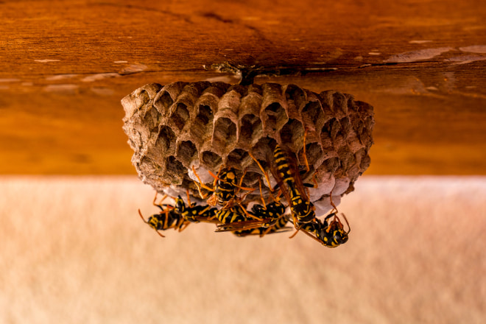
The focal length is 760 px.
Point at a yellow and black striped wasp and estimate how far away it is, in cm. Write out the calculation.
Location: (293, 186)
Edge pixels: (275, 146), (307, 222)
Size in the image = sqrt((307 - 275)**2 + (222 - 146)**2) = 82 px
Physical size ~ 1.4 cm
Depth = focal length * physical size / size in the image = 760 * 1.4 / 82 = 13.0 cm
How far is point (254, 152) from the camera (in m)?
0.126
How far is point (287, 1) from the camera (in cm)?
10.1
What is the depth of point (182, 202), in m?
0.145
